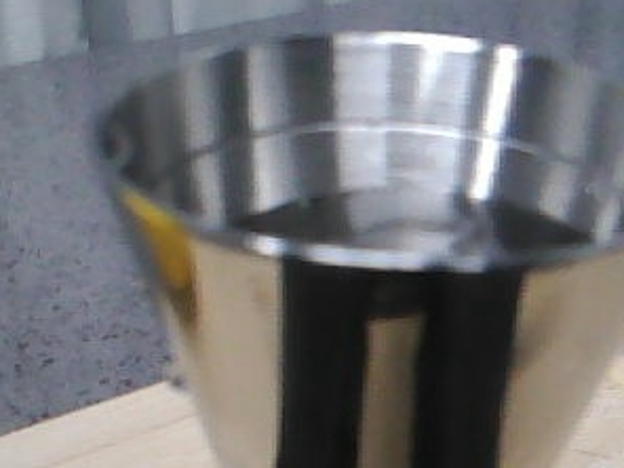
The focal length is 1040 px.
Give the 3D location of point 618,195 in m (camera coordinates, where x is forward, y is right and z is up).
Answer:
(0.092, 0.027, 0.003)

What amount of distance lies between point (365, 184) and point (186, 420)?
0.531 feet

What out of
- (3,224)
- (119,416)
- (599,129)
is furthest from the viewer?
(3,224)

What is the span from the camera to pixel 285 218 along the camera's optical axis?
9.8 cm

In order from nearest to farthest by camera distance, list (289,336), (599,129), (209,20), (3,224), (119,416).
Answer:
(289,336), (599,129), (119,416), (3,224), (209,20)

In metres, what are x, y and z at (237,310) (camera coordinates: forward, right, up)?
(0.063, -0.005, -0.005)

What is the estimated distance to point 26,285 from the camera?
13.69 inches

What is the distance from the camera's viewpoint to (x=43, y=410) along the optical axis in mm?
287

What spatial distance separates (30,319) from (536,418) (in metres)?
0.281

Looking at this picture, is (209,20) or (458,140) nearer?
(458,140)

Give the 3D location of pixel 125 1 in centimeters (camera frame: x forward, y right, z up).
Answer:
(57.9, -10.0, 12.5)

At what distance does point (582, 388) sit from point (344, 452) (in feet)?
0.055

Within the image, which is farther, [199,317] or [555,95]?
[555,95]

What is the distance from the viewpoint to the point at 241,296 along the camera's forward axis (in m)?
0.062

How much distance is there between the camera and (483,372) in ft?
0.201

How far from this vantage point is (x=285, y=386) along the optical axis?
6.5 centimetres

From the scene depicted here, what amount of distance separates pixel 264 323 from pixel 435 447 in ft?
0.047

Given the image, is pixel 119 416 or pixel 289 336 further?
pixel 119 416

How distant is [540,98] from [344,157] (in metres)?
0.020

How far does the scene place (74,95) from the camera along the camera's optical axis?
503mm

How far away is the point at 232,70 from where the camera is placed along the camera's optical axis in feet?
0.317

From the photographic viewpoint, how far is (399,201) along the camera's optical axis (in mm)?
100
